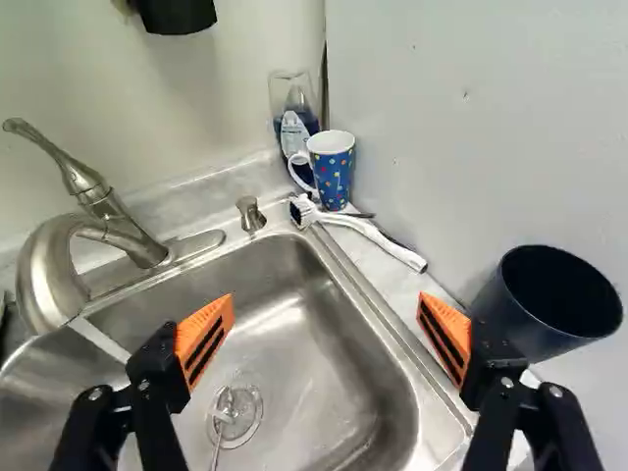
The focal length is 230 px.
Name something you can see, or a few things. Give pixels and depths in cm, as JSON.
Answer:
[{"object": "drain", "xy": [235, 417], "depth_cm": 46.1}, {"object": "faucet", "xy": [110, 231], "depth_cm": 31.4}, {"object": "white-handled brush", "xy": [368, 234], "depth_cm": 44.1}, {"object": "counter", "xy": [368, 260], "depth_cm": 42.3}, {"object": "blue spotted mug", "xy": [334, 177], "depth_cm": 43.9}, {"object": "soap pump", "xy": [250, 214], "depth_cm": 47.3}]

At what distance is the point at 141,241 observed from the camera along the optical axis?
1.264 feet

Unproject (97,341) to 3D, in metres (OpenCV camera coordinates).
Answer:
(-0.225, 0.097, 0.229)

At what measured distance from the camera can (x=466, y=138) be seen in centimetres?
25.3

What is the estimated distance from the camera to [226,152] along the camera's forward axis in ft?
1.606

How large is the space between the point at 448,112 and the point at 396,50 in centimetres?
10.7

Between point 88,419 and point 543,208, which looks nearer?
point 88,419

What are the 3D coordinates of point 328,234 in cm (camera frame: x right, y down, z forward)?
(1.0, -2.2, 47.2)

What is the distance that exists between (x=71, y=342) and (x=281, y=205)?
1.484ft

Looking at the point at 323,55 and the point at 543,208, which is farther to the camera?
the point at 323,55

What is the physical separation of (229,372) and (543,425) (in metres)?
0.547

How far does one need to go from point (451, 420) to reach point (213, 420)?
0.437 metres

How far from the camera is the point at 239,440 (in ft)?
1.436

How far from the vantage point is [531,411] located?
0.099m

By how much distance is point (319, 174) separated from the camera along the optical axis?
0.443 m

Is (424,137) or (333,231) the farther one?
(333,231)

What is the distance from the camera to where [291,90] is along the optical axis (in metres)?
0.412

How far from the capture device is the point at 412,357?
31.4 cm
